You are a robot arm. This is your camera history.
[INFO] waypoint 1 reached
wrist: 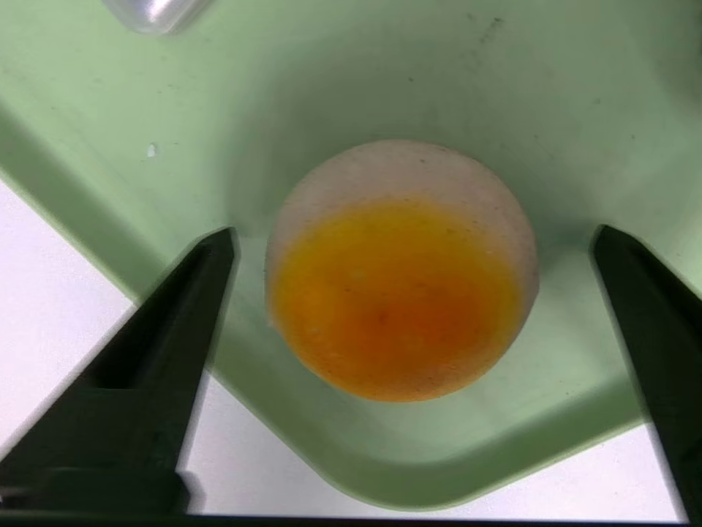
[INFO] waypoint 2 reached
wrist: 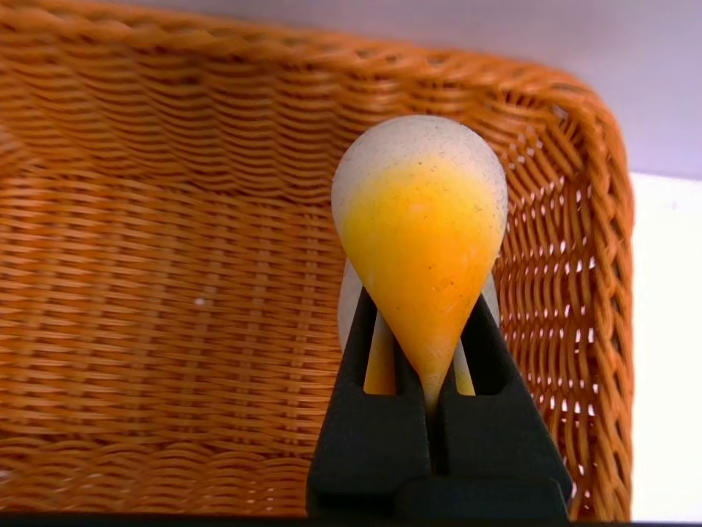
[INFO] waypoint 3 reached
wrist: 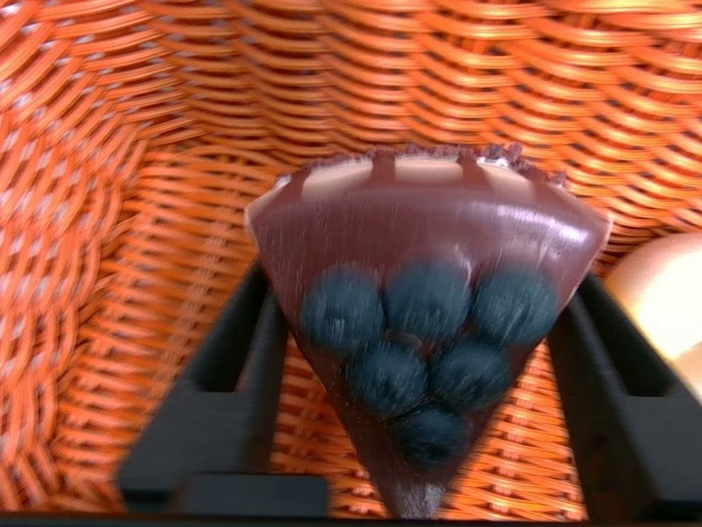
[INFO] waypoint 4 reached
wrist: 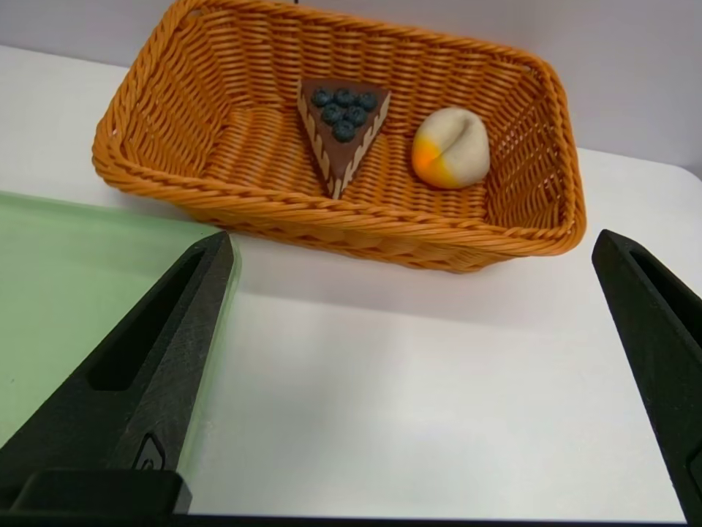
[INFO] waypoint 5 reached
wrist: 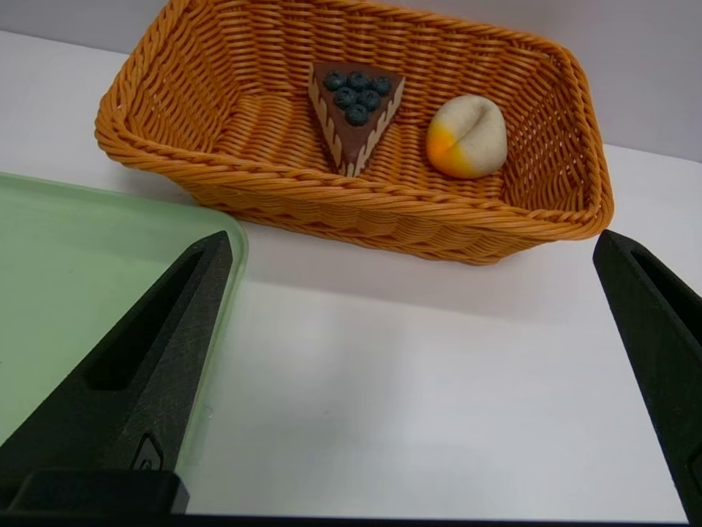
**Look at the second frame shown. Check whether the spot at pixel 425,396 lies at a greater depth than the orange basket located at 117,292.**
No

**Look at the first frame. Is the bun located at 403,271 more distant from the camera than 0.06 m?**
Yes

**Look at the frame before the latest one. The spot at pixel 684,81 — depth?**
I'd estimate 0.384 m.

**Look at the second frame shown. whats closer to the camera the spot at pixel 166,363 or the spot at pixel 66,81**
Closer: the spot at pixel 66,81

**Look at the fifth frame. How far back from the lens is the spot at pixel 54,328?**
Its depth is about 0.281 m.

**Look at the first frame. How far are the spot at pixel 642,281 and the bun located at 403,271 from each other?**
Looks like 0.046 m.

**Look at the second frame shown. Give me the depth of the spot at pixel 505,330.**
That's 0.205 m.

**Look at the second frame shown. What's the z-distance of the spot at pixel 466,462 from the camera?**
Looks like 0.064 m.

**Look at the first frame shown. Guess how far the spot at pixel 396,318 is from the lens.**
0.097 m or so.

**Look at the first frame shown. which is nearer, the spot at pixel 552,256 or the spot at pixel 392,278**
The spot at pixel 392,278 is the nearer one.

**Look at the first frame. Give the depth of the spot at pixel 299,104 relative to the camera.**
It's about 0.115 m away.

